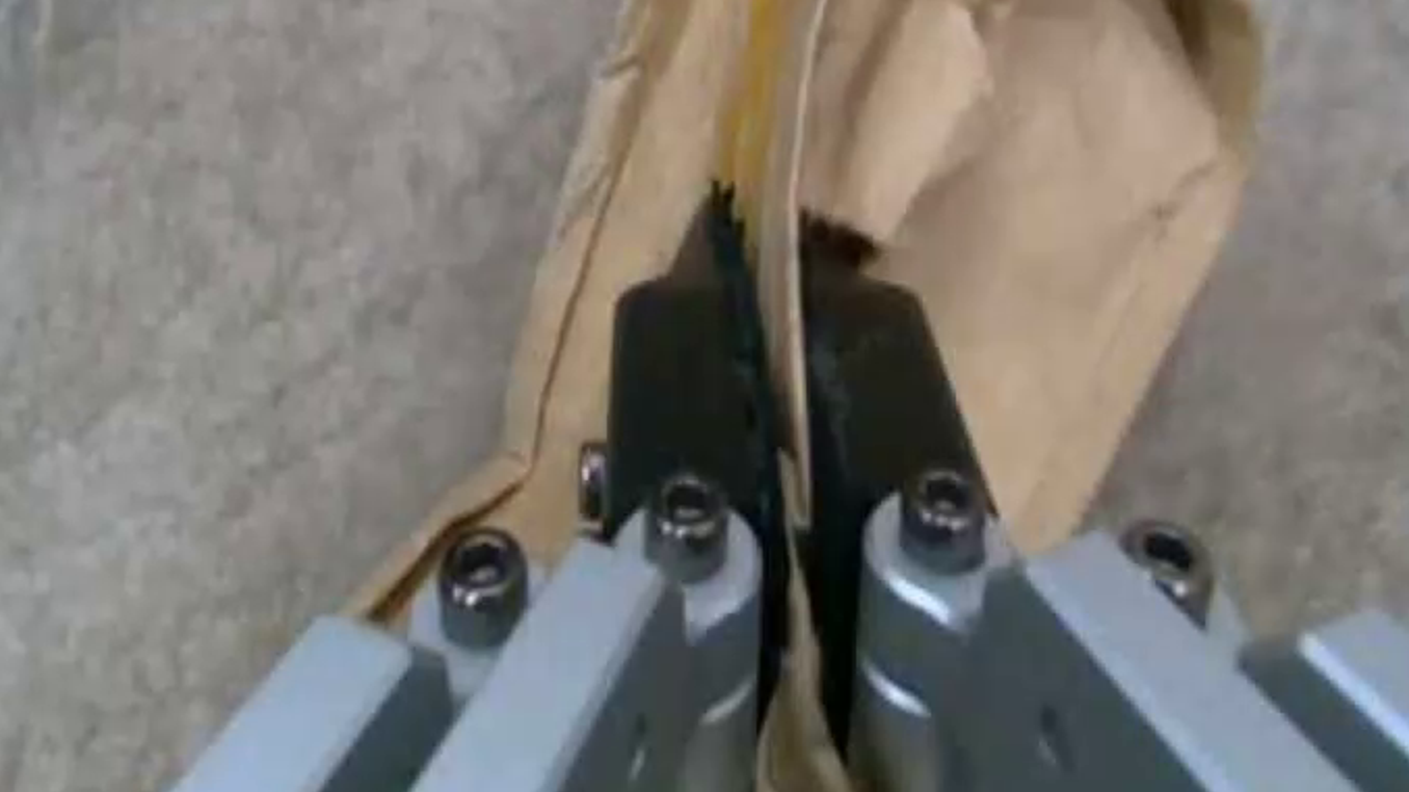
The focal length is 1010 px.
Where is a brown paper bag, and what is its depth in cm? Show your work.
Pixel: (923, 11)
Edges: (621, 22), (1217, 244)
Size in pixels = sqrt((1217 - 621)**2 + (244 - 22)**2) = 636 px
Physical size ~ 9.0 cm
Depth = focal length * physical size / size in pixels = 1010 * 9.0 / 636 = 14.3 cm
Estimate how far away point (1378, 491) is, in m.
0.155
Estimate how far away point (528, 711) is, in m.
0.069
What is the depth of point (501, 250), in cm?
18.9
